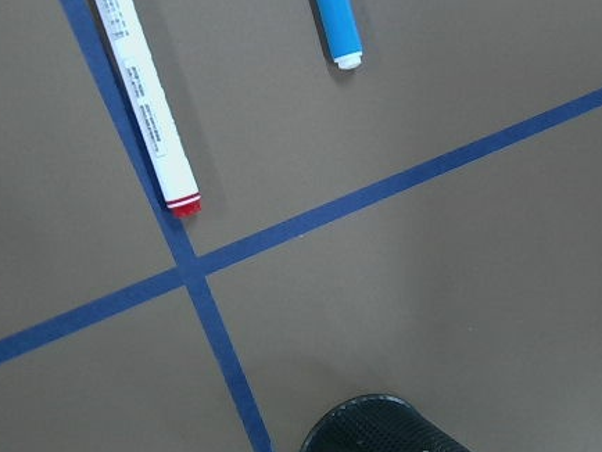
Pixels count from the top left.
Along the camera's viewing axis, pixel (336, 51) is 0.315 metres out.
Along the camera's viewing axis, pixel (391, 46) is 0.334 metres out.
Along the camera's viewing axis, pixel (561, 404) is 0.388 metres out.
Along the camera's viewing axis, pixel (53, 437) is 0.297 metres out.
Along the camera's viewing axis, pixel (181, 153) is 0.294 metres out.
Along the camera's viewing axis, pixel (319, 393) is 0.337 metres out.
